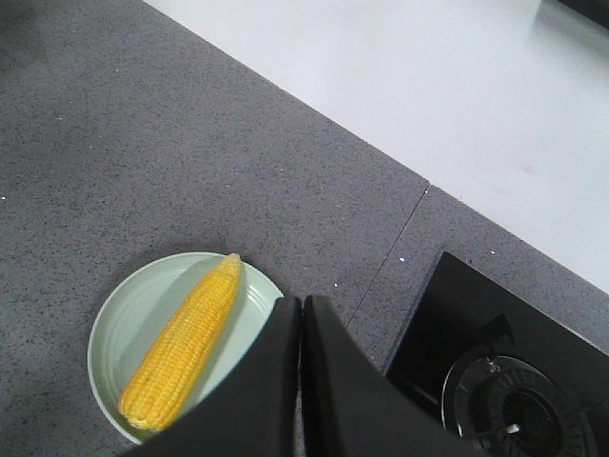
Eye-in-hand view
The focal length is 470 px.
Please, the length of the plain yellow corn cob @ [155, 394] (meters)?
around 0.185 m

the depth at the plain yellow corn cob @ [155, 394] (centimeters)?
around 39.8 cm

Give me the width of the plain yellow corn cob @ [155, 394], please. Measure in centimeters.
around 4.8 cm

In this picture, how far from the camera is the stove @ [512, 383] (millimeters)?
around 500 mm

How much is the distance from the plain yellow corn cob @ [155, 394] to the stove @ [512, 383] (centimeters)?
around 36.0 cm

